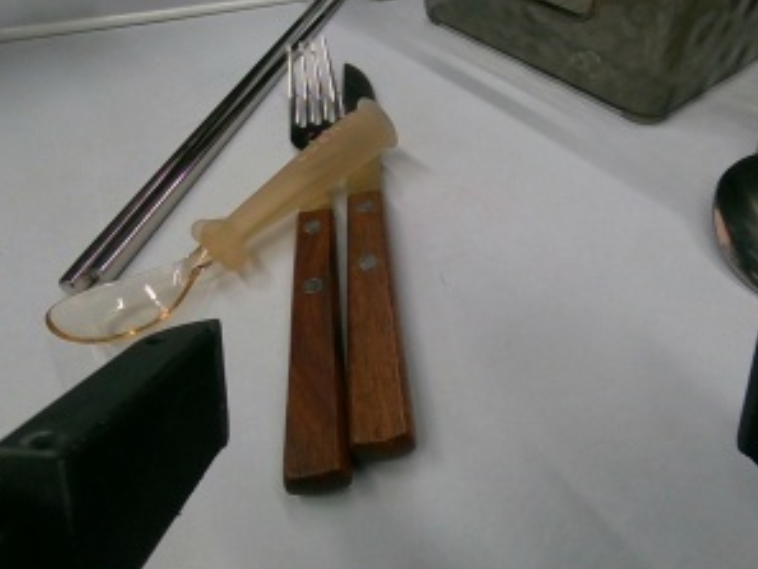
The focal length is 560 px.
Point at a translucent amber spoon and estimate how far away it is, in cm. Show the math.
Pixel: (116, 310)
Edges: (70, 338), (391, 128)
Apparent size = sqrt((391 - 70)**2 + (338 - 128)**2) = 384 px
Actual size ~ 12.4 cm
Distance = focal length * actual size / apparent size = 560 * 12.4 / 384 = 18.1 cm
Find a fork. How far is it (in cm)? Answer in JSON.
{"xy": [315, 435], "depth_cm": 13.6}
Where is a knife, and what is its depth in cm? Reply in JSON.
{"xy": [379, 394], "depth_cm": 14.0}
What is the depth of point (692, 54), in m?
0.203
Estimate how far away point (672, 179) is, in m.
0.196
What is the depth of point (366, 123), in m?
0.198
